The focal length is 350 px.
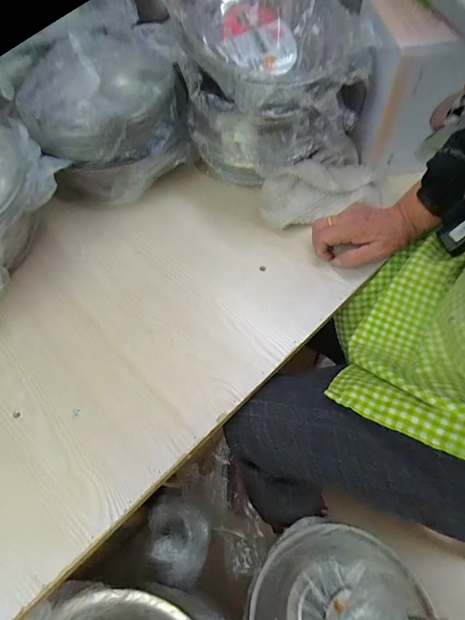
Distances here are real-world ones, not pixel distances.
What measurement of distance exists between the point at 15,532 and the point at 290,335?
1.115ft

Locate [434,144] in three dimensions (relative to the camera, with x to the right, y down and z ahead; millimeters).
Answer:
(291, -239, 511)

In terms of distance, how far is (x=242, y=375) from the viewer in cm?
39.2

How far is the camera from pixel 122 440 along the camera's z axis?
0.369 metres

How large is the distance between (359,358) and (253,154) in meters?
0.294

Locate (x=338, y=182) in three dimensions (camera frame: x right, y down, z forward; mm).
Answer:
(151, -181, 503)

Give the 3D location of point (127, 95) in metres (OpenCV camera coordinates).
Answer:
(-0.148, -0.302, 0.498)

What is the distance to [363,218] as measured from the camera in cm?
44.1

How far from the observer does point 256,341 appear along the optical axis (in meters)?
0.417

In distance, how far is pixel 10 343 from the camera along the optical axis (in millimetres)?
433

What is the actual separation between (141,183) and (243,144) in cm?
16.5

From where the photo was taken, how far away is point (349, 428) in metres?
0.328

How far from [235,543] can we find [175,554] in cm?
11.1

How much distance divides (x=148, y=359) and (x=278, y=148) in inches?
12.29

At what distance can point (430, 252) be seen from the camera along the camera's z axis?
418mm

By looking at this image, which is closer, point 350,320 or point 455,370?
point 455,370

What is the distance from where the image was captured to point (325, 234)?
43.7 cm

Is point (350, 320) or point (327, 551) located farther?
point (327, 551)

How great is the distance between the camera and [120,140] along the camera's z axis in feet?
1.560

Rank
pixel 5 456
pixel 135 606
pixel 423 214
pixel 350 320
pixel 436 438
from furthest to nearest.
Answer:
pixel 135 606, pixel 350 320, pixel 423 214, pixel 5 456, pixel 436 438

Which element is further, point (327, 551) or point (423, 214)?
point (327, 551)

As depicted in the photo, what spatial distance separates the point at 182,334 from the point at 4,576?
0.277m

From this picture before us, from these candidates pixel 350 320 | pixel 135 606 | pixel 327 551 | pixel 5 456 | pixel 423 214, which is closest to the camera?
pixel 5 456
